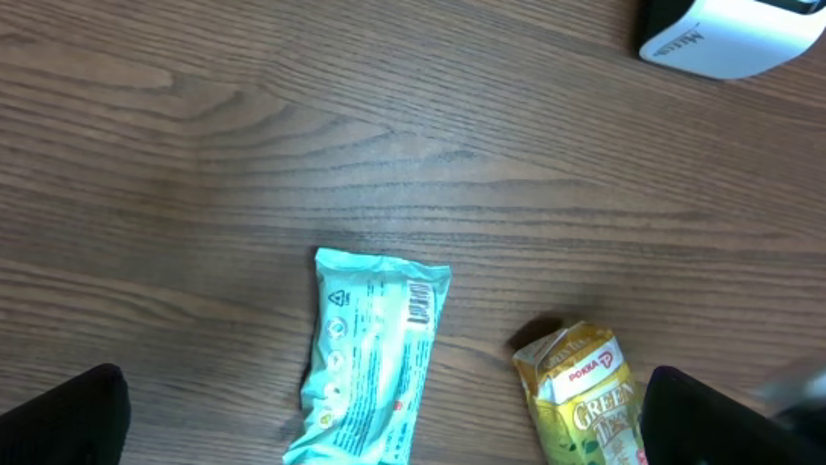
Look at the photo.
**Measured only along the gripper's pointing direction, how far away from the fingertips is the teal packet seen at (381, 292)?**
Still 6.6in.

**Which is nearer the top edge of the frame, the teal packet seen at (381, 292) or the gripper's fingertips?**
The teal packet seen at (381, 292) is closer to the top edge than the gripper's fingertips.

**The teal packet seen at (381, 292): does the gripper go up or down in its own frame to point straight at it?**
You'd move down.

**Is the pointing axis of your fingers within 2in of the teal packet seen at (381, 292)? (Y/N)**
N

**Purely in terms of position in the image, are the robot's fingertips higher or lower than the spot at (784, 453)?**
In the image, the robot's fingertips appear higher than the spot at (784, 453).

